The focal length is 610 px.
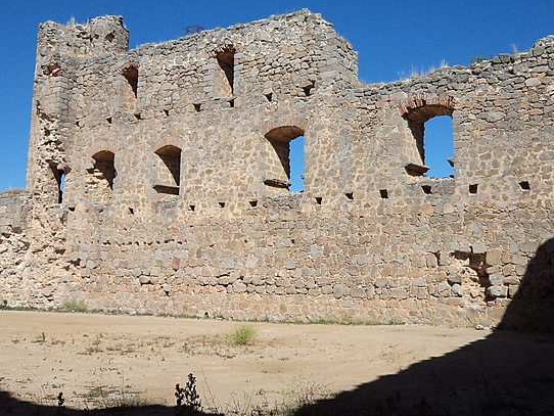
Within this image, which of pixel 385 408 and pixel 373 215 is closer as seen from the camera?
pixel 385 408

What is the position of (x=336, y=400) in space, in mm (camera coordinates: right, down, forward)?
(504, 1605, 5161)

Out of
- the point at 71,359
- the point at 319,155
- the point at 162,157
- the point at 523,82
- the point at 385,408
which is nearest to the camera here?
the point at 385,408

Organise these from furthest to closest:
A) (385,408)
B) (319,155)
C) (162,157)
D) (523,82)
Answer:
1. (162,157)
2. (319,155)
3. (523,82)
4. (385,408)

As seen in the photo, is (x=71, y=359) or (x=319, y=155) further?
(x=319, y=155)

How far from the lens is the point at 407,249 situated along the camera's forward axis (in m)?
11.2

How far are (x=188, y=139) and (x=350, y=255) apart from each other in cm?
495

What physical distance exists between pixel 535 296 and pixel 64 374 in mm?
7251

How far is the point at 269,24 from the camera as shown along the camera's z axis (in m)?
13.6

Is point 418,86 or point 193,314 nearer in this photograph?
point 418,86

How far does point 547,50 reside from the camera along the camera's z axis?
10.2 m

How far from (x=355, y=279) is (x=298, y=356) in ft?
13.4

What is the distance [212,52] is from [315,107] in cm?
331

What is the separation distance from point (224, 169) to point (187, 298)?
298 centimetres

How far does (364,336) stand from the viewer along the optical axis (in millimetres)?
9245

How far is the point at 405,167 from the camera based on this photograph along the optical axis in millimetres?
11364

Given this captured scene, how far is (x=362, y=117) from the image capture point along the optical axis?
1193cm

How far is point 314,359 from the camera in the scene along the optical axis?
7.50 metres

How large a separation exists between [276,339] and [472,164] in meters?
4.69

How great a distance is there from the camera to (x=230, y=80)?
48.5ft

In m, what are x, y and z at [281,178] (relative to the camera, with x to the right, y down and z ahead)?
(0.11, -0.66, 13.48)

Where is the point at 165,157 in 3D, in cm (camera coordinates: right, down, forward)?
(-274, -124, 1503)

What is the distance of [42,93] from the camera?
1649 cm
